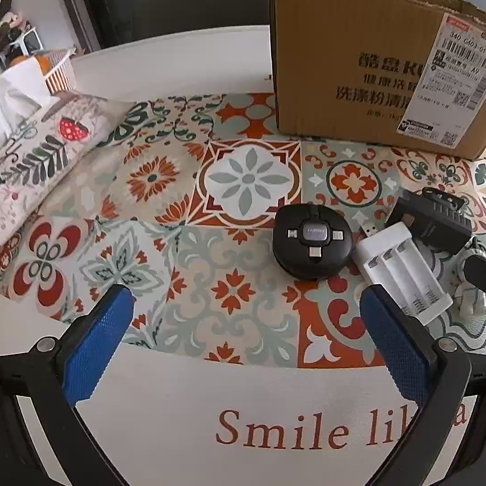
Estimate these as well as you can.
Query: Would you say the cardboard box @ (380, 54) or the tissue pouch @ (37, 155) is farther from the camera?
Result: tissue pouch
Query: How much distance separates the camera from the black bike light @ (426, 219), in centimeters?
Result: 17.3
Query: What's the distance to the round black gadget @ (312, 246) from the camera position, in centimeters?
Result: 17.0
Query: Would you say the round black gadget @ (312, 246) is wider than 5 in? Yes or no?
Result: No.
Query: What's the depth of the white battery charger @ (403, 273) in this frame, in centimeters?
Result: 16.9
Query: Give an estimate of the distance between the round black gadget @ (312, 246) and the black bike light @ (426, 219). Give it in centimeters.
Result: 9.3
